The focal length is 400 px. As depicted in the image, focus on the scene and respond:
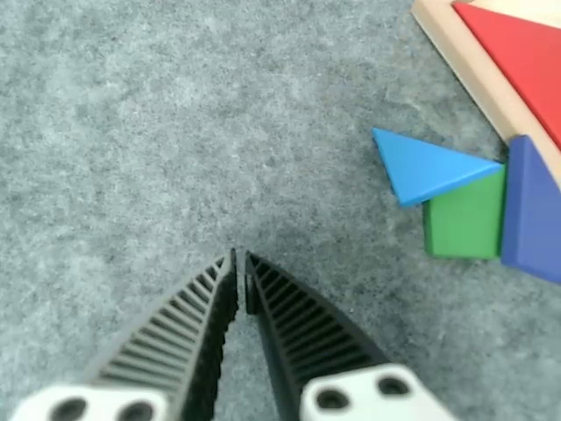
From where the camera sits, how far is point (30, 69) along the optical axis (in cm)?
15.8

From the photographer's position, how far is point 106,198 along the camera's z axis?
147mm

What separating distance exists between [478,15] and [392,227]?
0.291ft

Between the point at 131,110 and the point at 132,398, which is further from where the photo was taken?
the point at 131,110

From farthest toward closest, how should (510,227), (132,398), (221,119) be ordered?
1. (221,119)
2. (510,227)
3. (132,398)

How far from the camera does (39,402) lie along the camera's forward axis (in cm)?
6.8

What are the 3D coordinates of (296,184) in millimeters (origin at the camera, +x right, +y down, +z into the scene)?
(9, -8, 148)

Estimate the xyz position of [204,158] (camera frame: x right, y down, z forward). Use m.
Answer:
(-0.025, -0.018, 0.150)

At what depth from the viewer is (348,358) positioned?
3.30 inches

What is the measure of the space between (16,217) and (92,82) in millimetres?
59

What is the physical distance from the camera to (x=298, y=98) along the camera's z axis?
0.509 ft

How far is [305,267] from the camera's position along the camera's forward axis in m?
0.142

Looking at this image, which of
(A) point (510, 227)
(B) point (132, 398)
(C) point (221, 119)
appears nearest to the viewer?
(B) point (132, 398)

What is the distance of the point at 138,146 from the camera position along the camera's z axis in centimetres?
15.1

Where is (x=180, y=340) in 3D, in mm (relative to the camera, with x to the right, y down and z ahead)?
(-20, 30, 89)

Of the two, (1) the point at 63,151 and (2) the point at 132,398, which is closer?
(2) the point at 132,398

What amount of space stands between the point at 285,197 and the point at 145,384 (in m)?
0.084

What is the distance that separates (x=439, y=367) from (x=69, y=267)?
13.2cm

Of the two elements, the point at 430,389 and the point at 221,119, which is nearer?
the point at 430,389

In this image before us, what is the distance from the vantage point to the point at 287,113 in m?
0.154

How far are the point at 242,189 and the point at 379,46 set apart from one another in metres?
0.080

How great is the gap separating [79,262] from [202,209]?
47mm

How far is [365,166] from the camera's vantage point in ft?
0.490
